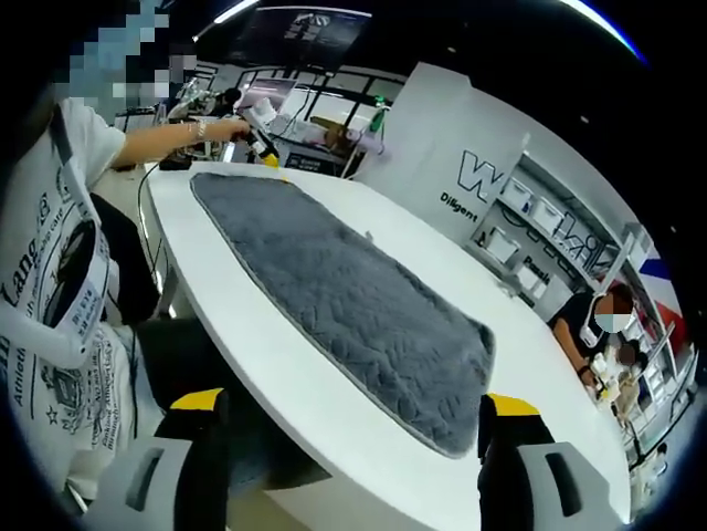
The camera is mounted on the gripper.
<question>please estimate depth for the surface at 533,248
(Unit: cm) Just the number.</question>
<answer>212.0</answer>
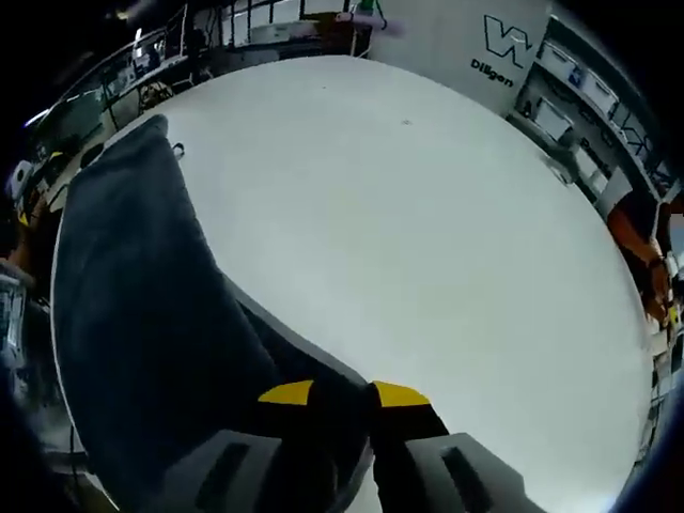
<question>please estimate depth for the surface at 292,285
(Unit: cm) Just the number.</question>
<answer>15.0</answer>
